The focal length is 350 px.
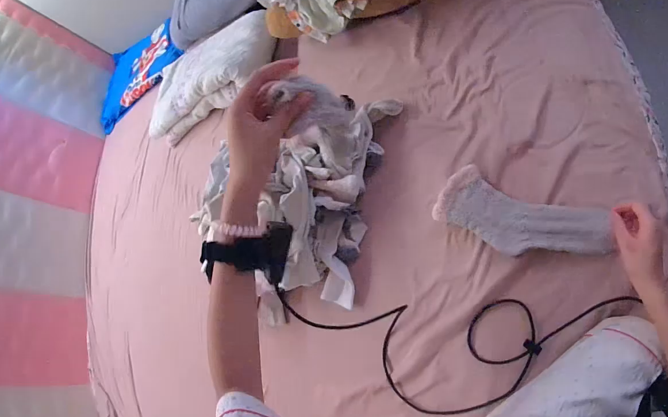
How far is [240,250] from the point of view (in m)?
0.362

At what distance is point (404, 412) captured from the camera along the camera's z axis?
18.89 inches

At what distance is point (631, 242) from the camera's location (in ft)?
0.987

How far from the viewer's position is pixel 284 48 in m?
0.816

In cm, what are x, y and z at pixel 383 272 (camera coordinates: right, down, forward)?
(7.7, 10.1, 54.6)

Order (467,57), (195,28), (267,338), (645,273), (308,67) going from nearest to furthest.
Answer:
1. (645,273)
2. (467,57)
3. (267,338)
4. (308,67)
5. (195,28)

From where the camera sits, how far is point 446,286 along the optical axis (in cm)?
49.5

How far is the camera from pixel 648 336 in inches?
10.66

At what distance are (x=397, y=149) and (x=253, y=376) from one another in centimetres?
41.8

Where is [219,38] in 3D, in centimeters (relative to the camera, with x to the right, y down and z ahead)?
(-33.4, -46.1, 85.6)

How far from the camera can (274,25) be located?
687 millimetres

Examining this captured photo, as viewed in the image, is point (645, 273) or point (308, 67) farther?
point (308, 67)

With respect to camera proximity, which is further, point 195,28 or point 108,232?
point 108,232

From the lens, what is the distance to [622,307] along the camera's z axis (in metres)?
0.349

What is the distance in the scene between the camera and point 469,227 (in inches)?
19.39

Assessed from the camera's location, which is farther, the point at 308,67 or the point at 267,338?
the point at 308,67

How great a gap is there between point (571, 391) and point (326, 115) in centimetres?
41.5

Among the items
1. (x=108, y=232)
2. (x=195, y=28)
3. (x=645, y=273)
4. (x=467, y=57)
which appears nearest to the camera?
(x=645, y=273)

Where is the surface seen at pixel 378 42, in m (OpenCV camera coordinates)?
(0.075, -0.340, 0.666)

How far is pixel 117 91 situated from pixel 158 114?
60.4 cm

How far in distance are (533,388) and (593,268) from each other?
192 mm

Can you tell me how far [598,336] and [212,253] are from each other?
0.482m

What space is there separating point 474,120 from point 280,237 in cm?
36.2
